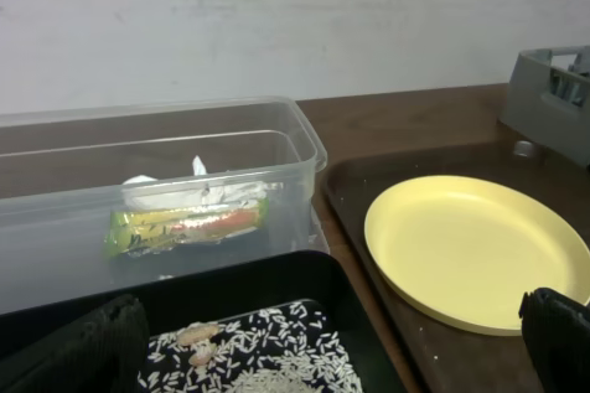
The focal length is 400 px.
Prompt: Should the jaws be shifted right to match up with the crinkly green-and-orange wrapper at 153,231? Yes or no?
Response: No.

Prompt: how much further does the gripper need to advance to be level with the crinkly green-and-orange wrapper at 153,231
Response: Roughly 5.7in.

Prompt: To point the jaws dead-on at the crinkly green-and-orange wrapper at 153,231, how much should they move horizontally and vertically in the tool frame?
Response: 4.5in left; 3.0in down.

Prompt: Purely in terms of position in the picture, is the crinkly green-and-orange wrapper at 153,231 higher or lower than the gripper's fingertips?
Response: Higher.

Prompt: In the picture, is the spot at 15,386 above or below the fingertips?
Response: Below.

